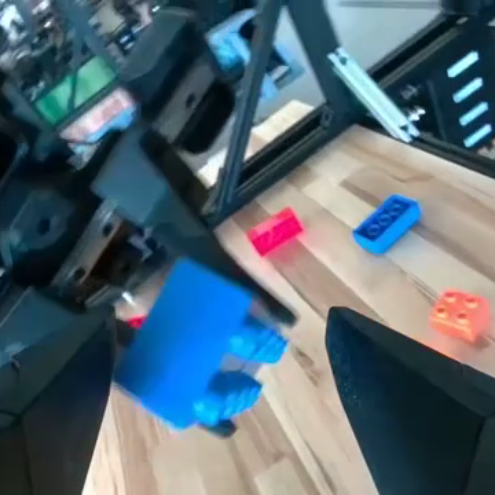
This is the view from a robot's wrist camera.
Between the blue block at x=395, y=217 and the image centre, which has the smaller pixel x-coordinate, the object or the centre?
the centre
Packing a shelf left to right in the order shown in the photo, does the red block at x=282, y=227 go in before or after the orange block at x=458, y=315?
before
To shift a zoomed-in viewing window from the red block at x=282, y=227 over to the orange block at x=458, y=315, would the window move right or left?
right
